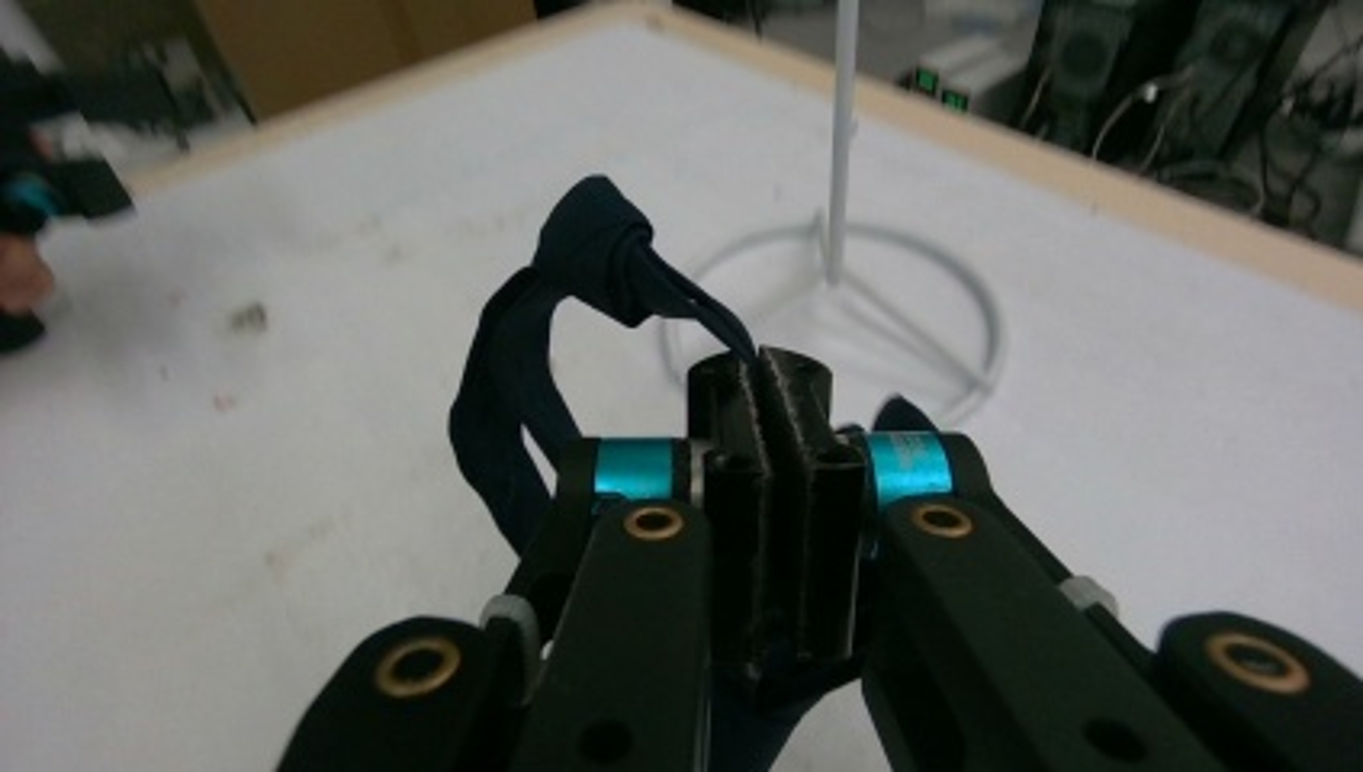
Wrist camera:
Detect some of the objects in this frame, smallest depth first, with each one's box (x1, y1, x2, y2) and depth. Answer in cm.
- white metal stand: [662, 0, 1003, 425], 29.1 cm
- black computer tower: [1154, 0, 1324, 161], 125.1 cm
- black computer tower: [1019, 0, 1199, 154], 125.6 cm

